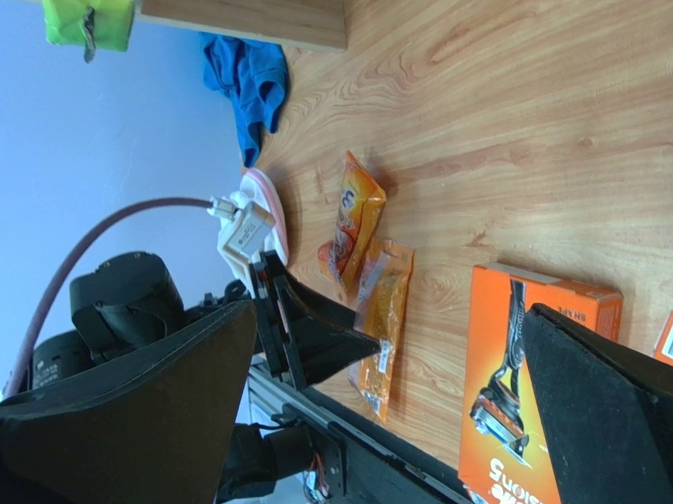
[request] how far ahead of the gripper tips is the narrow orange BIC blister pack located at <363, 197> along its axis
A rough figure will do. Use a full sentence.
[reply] The axial distance from the jaws to the narrow orange BIC blister pack located at <363, 197> is 242 mm.
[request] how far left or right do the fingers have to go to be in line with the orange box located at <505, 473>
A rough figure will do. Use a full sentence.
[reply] In the left-right direction, the orange box located at <505, 473> is displaced from the claw by 84 mm to the right.
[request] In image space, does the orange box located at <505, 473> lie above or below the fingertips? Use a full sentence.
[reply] The orange box located at <505, 473> appears below the fingertips in the shot.
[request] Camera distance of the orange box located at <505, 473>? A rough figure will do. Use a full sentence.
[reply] The orange box located at <505, 473> has a depth from the camera of 324 mm.
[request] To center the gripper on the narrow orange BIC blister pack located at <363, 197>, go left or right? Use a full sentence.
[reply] The side of the gripper that the narrow orange BIC blister pack located at <363, 197> is on is the left.
